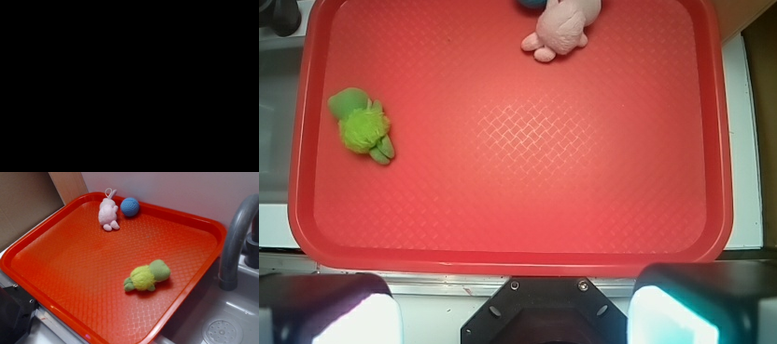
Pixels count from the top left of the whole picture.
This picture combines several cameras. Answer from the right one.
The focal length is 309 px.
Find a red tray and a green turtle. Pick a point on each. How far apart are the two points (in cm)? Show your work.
Red tray: pixel (502, 238), depth ≈ 29.7 cm
Green turtle: pixel (362, 125), depth ≈ 28.5 cm
Offset in the image plane ≈ 16.9 cm
Depth offset = 29.7 - 28.5 = 1.2 cm
Straight-line distance = √(offset in the image plane² + depth offset²) = √(16.9² + 1.2²) = 16.9 cm
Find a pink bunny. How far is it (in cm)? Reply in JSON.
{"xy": [564, 22], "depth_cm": 28.5}
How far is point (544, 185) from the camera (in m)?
0.30
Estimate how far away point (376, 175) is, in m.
0.31
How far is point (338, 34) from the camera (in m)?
0.32
